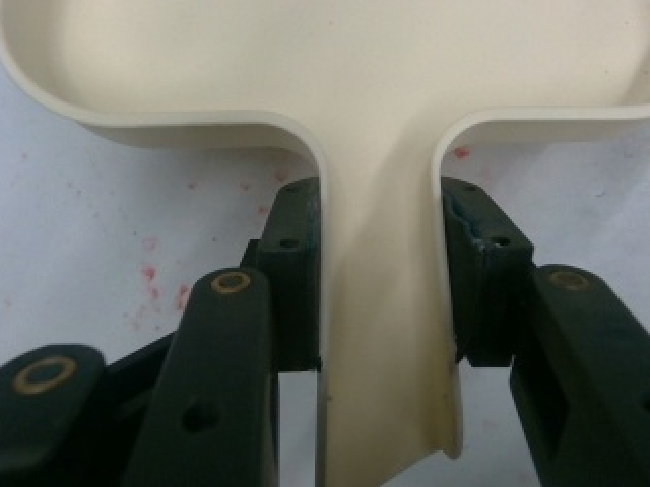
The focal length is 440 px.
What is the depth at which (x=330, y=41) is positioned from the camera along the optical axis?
114 millimetres

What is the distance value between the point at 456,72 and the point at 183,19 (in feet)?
0.242

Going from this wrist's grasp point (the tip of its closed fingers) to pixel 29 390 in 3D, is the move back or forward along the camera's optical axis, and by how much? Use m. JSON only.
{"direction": "back", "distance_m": 0.057}

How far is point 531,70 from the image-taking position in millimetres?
109

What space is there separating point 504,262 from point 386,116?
2.13 inches

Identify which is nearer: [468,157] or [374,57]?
[374,57]

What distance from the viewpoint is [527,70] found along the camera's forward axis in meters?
0.109

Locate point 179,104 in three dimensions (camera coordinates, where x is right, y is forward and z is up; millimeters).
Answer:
(-37, 114, 35)

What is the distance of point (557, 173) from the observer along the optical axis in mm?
139

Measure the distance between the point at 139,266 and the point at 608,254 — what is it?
15.7cm

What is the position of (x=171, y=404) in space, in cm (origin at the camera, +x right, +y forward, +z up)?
(-1.6, 4.8, -1.7)

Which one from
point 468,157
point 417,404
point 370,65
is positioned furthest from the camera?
point 468,157

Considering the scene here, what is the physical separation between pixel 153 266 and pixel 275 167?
0.053m

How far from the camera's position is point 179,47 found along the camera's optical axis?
117mm

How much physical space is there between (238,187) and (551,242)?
0.105 meters

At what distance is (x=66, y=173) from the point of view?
0.496ft

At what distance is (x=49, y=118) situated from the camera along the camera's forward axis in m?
0.150

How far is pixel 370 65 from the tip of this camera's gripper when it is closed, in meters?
0.041

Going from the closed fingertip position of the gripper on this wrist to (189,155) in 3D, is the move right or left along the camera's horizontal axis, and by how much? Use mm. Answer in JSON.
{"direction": "left", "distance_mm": 56}

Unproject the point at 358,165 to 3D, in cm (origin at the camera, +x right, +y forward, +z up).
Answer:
(0.8, 10.4, 1.9)

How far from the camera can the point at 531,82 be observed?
0.108 meters

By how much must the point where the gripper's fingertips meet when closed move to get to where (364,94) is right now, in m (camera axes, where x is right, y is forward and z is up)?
(-0.002, 0.002, 0.033)

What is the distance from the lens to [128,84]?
4.59 inches

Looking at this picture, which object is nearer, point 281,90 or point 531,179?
point 281,90

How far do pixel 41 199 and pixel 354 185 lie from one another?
0.113 meters

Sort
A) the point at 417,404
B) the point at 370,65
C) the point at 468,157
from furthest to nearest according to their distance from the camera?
1. the point at 468,157
2. the point at 370,65
3. the point at 417,404

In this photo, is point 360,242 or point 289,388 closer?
point 360,242
